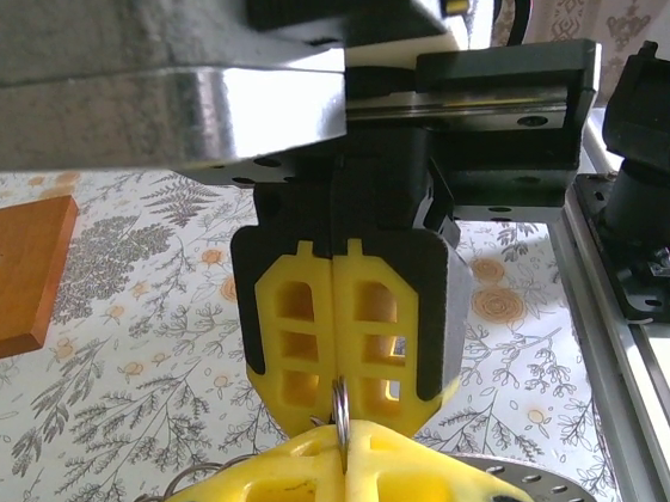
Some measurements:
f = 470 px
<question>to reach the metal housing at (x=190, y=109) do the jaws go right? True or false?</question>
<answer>False</answer>
